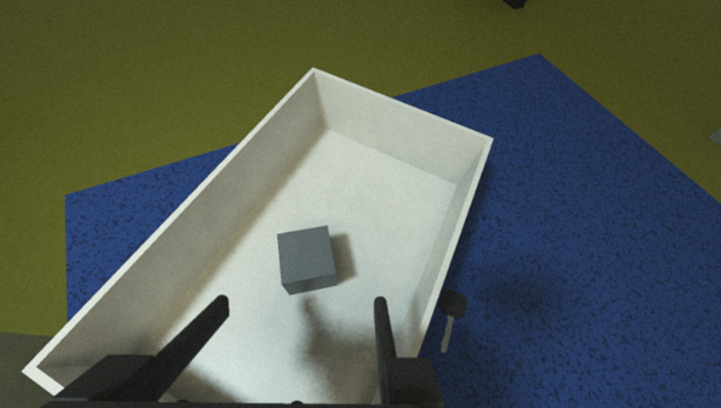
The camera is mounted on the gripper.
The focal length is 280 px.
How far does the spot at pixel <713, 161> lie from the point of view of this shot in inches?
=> 58.4in
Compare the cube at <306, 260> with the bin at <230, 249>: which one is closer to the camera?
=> the cube
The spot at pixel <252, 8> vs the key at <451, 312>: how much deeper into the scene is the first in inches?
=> 63.8in
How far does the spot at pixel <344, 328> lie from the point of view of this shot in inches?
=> 10.2in
